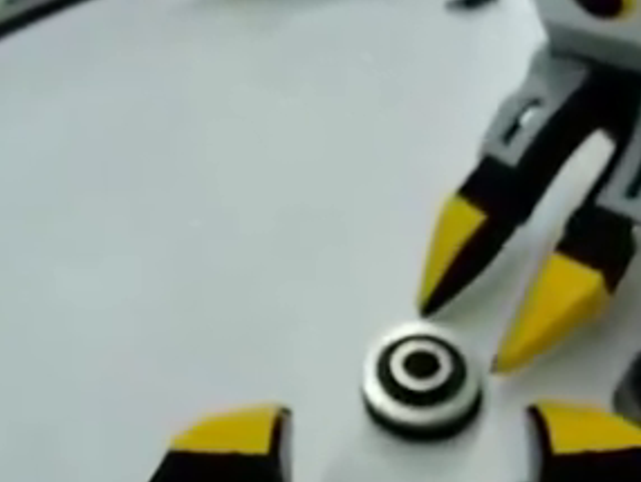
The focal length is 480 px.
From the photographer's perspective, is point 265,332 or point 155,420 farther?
point 265,332

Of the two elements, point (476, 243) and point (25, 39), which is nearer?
point (476, 243)

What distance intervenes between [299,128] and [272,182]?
0.214 feet

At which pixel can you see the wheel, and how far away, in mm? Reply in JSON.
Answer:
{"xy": [424, 379], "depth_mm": 151}

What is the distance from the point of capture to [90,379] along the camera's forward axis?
0.18 m

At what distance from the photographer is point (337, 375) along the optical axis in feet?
0.58

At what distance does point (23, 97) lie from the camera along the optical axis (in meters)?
0.46

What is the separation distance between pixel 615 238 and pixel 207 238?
0.19 m

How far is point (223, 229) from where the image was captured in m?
0.25

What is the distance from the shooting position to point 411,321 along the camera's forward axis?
0.19m

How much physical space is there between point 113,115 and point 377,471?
35.7cm

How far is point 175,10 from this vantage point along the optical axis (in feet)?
2.22

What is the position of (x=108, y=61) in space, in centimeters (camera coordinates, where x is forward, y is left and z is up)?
(50.2, 26.1, 20.2)

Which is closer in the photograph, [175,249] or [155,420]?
[155,420]

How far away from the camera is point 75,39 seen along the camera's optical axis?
631 mm

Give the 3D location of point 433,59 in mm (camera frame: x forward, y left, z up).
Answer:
(410, -102, 168)

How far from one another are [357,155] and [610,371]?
0.634 feet

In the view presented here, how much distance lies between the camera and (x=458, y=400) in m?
0.14
